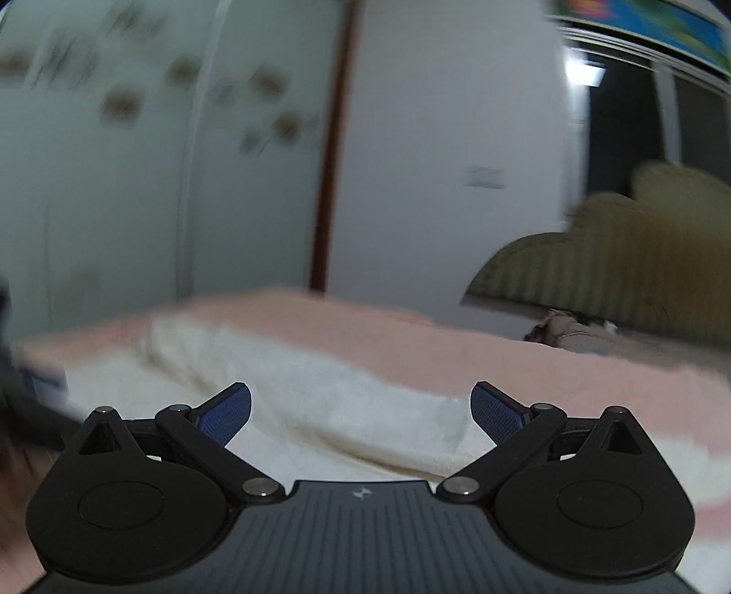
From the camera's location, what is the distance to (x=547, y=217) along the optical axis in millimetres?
1362

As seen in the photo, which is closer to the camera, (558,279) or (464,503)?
(464,503)

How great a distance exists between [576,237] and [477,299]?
0.557m

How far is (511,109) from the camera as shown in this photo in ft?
4.396

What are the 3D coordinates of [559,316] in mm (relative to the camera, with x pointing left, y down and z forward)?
(-820, 26, 1275)

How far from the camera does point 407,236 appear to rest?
5.464 feet

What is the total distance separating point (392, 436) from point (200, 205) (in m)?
1.066

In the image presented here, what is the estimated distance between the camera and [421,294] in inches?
66.22

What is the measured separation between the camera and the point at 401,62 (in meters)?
1.493

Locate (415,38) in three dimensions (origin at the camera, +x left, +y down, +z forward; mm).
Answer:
(-283, -1485, 1427)

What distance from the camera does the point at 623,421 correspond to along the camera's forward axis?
0.073 meters

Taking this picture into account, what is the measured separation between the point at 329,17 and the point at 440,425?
2.029m

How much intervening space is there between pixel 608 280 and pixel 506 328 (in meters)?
0.542

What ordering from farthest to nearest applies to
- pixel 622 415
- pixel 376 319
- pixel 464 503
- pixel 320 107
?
pixel 320 107, pixel 376 319, pixel 622 415, pixel 464 503

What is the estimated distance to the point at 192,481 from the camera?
0.055m

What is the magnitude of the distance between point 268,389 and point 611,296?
4.904 ft

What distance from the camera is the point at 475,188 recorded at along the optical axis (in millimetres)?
1482

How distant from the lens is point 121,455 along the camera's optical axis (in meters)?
0.057

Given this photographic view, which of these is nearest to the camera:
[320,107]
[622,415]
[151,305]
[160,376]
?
[622,415]

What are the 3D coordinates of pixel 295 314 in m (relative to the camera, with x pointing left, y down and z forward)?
(0.157, 0.010, 0.787)

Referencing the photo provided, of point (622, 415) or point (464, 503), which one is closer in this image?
point (464, 503)

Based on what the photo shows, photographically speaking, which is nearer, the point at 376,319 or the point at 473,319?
the point at 376,319

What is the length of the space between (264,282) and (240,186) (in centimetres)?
45.4
